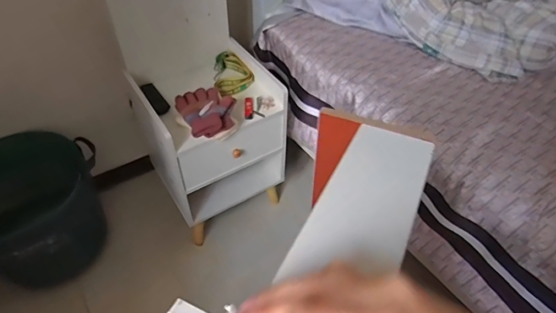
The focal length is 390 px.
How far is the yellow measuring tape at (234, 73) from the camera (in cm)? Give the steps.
Endpoints: (228, 50), (228, 96)
Actual size ≈ 12.9 cm
Size in pixels = 96 − 50 = 46 px
Distance from the camera = focal length × actual size / size in pixels = 390 × 12.9 / 46 = 109.4 cm
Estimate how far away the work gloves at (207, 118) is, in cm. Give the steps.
Endpoints: (174, 101), (236, 101)
Actual size ≈ 14.9 cm
Size in pixels = 236 − 174 = 62 px
Distance from the camera = focal length × actual size / size in pixels = 390 × 14.9 / 62 = 93.7 cm
